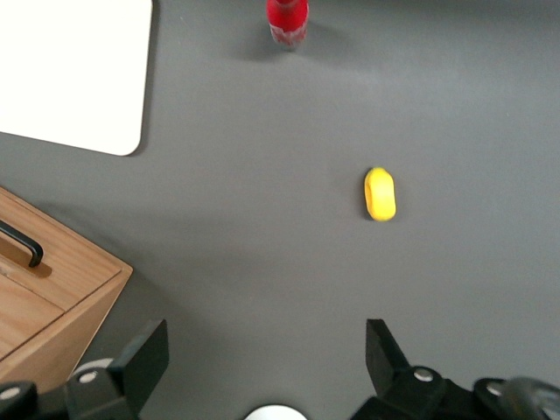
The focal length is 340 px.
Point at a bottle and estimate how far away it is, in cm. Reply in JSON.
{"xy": [286, 15], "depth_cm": 38.0}
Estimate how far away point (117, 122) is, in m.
0.543
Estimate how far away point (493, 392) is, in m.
0.089
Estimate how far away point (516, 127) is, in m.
0.533
